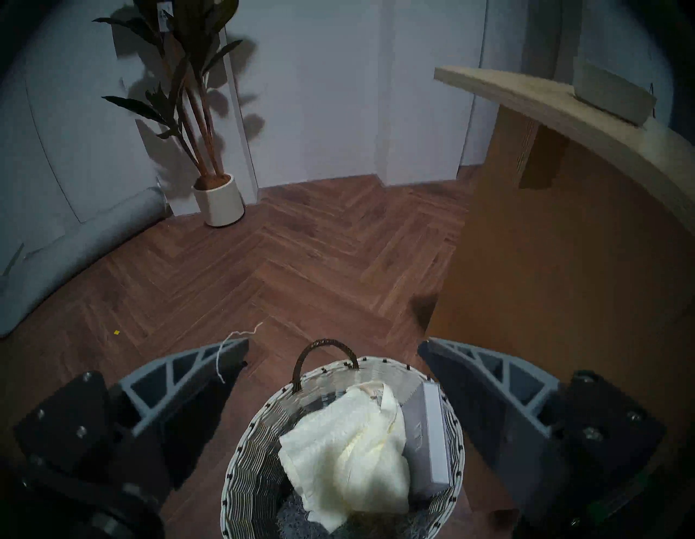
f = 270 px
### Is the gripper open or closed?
The gripper is open, with its two fingers spread wide apart.

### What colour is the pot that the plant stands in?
White or cream

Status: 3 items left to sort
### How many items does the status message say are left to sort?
3 items

### which is nearer, point (373, 21) or the cream-yellow waffle towel seen at (345, 451)
cream-yellow waffle towel seen at (345, 451)

### what depth is the round wicker basket seen at (241, 451) at
[metres]
0.363

### Check if point (296, 245) is closer to camera than point (276, 429). Yes or no?
no

### Does the camera see the spot seen at (429, 439) at a greater distance than point (290, 158)? Yes or no?
no

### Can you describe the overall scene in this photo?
A gripper is held over a woven basket containing a crumpled cloth and a flat, box-like item, on a wood-patterned herringbone floor. A potted plant and a grey rolled-up item are by the pale walls, and a wooden piece of furniture stands on the right.

